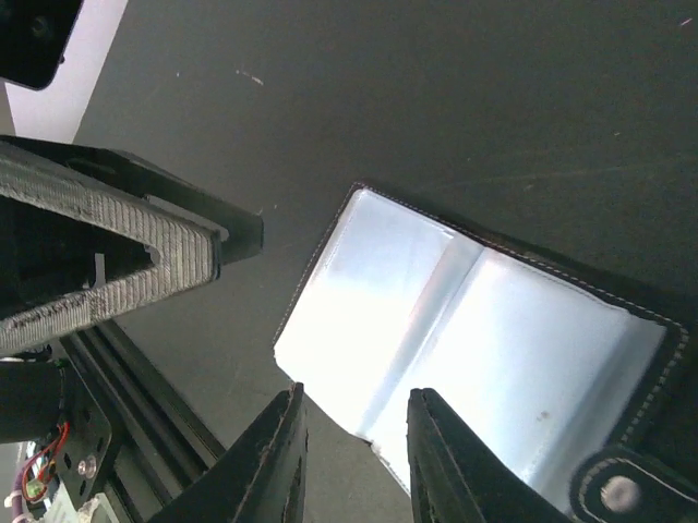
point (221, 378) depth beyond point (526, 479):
4.5in.
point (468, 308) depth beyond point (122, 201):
2.0in.
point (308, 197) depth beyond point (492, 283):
3.3in.
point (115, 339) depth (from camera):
13.8in.
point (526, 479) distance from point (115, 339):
12.8in.
